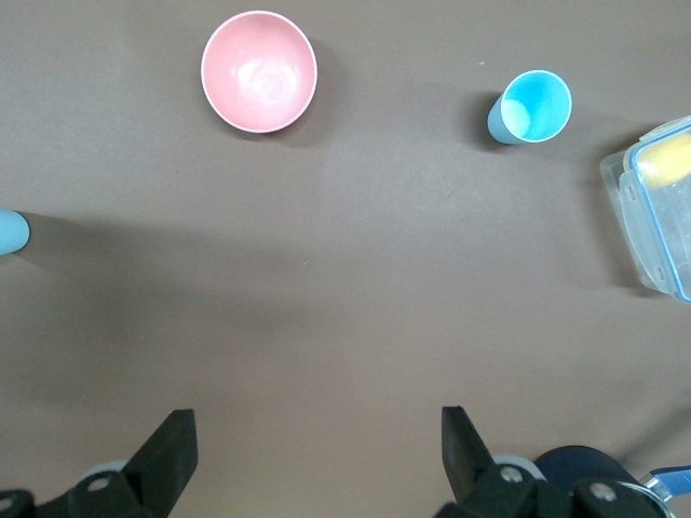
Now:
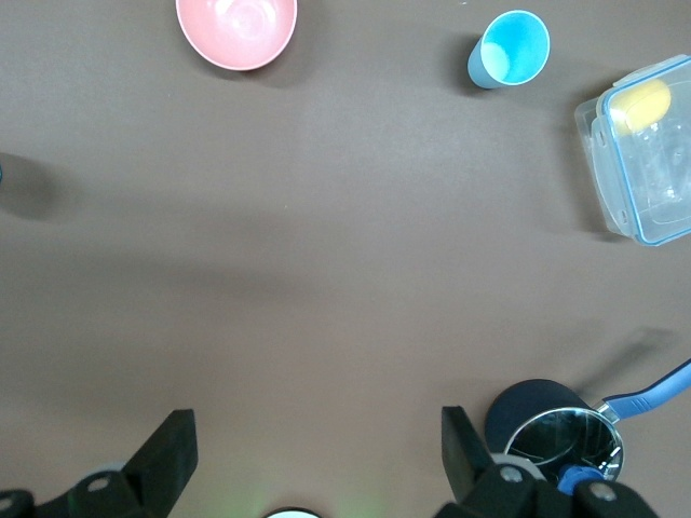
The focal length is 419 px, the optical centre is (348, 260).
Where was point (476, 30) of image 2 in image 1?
[496, 89]
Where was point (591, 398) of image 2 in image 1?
[636, 469]
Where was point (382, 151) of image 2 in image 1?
[403, 207]
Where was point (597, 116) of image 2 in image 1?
[625, 170]
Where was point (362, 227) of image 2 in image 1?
[383, 284]
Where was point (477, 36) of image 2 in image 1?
[497, 94]
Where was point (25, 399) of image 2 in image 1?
[37, 460]
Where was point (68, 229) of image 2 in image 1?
[90, 286]
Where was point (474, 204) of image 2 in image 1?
[499, 260]
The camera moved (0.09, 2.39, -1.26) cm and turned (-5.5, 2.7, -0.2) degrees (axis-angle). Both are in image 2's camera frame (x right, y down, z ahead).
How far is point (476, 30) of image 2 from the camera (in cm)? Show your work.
In image 1: (496, 89)
Lens distortion: small
With the camera's turn undone = (496, 89) rotated by (5.5, -2.7, 0.2) degrees = (481, 44)
Parallax in y = 44 - 30 = 14 px
Pixels from centre = 44 - 260 = -216 px
Depth = (focal length · move down - pixels from centre · move ahead) / parallax = (419 · 2.39 - (-216) · (-1.26)) / 14 = (1001.41 - 272.16) / 14 = 729.25 / 14 = 52.1 cm
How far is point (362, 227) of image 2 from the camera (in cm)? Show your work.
In image 1: (383, 284)
Lens distortion: small
With the camera's turn undone = (383, 284) rotated by (5.5, -2.7, 0.2) degrees = (363, 244)
Parallax in y = 244 - 227 = 17 px
Pixels from centre = 244 - 260 = -16 px
Depth = (focal length · move down - pixels from centre · move ahead) / parallax = (419 · 2.39 - (-16) · (-1.26)) / 17 = (1001.41 - 20.16) / 17 = 981.25 / 17 = 57.7 cm
